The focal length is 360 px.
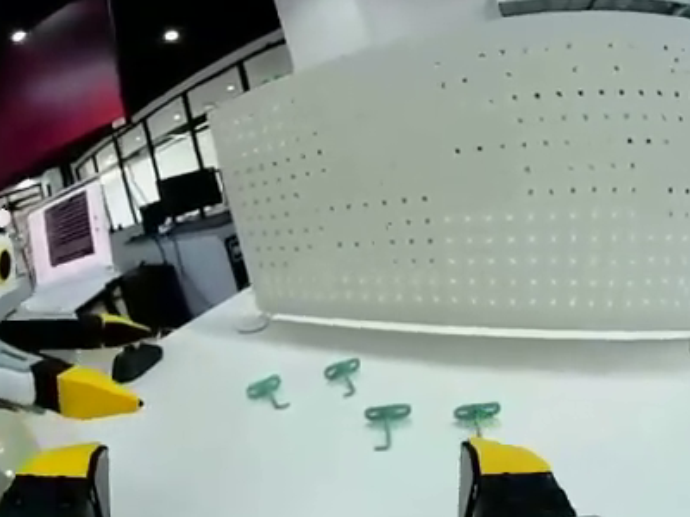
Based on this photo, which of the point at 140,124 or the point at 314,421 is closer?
the point at 314,421

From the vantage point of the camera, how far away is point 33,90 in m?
0.52

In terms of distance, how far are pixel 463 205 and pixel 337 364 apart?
235 millimetres

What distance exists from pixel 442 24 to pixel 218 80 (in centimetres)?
287.8

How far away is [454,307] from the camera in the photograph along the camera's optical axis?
456mm

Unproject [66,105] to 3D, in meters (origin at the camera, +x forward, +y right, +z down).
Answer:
(0.538, -0.551, -0.331)

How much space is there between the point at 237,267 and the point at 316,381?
2114 mm

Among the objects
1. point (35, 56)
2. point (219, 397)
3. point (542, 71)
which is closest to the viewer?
point (542, 71)

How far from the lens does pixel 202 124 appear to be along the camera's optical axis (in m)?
4.32

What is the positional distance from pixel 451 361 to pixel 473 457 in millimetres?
331

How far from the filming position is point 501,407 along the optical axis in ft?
0.98

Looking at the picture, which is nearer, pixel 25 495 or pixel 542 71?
pixel 25 495

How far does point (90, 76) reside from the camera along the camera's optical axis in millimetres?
528

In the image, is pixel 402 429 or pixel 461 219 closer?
pixel 402 429

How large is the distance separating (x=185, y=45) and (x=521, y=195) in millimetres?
4377

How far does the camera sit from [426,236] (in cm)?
44.2

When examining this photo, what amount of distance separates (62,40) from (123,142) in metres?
5.71

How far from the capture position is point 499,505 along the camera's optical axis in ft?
0.22

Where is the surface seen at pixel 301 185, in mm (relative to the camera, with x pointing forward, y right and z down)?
(502, -60, -103)

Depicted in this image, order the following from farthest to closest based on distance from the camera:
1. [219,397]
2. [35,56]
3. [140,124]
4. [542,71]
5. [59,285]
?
[140,124]
[59,285]
[35,56]
[219,397]
[542,71]

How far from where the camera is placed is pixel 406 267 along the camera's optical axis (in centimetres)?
47.1

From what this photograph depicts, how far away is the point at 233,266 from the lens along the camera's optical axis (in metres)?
2.38

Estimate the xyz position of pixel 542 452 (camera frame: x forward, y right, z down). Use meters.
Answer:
(0.244, 0.175, 0.156)
